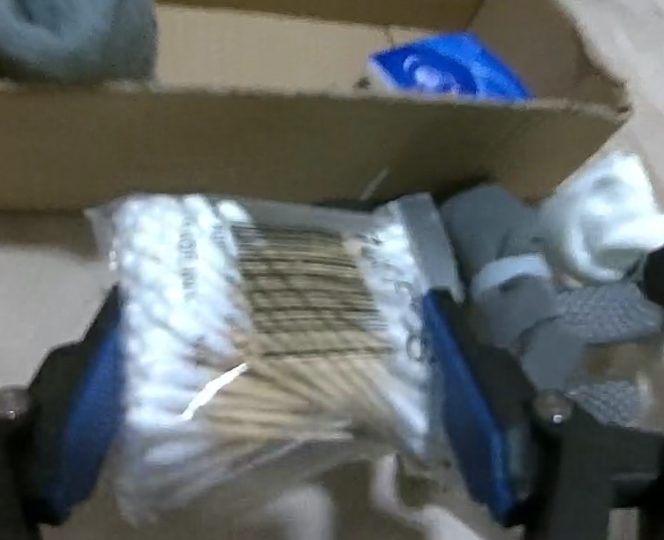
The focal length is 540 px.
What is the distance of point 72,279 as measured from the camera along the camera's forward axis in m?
0.159

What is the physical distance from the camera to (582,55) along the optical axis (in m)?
0.218

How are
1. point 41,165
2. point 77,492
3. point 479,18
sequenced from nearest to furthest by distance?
point 77,492
point 41,165
point 479,18

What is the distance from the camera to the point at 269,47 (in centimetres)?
23.4

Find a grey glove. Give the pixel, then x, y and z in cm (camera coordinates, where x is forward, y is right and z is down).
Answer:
(519, 283), at (16.0, 5.7, 0.6)

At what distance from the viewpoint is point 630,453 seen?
77mm

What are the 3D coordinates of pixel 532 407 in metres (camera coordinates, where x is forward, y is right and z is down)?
(0.082, 0.033, 0.023)

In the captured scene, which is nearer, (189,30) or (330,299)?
(330,299)

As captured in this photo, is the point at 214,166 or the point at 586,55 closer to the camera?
the point at 214,166

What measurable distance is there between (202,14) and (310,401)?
201 mm

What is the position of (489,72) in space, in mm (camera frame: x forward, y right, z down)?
(238, 77, -90)

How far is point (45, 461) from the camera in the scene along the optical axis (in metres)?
0.068

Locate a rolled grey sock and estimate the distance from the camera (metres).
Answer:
(57, 8), 0.097 metres

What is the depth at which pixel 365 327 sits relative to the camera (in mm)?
112

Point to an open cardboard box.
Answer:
(264, 144)

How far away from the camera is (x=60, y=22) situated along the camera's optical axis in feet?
0.319

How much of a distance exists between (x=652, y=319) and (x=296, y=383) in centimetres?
13.7

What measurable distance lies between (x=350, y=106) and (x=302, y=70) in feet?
0.353

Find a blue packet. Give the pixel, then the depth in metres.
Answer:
(445, 71), 0.229 metres

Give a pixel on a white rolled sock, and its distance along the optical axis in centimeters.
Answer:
[613, 229], 16.5 centimeters

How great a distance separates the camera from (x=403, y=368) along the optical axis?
4.38 inches
